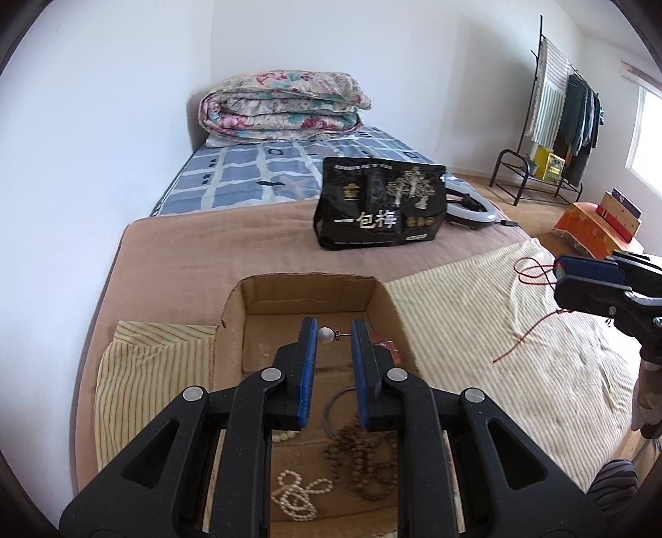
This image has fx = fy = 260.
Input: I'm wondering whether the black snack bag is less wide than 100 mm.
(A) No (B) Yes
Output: A
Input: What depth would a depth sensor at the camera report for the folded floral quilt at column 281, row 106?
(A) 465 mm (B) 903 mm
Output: B
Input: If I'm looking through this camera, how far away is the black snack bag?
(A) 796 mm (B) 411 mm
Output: B
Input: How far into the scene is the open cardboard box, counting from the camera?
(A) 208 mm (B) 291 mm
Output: B
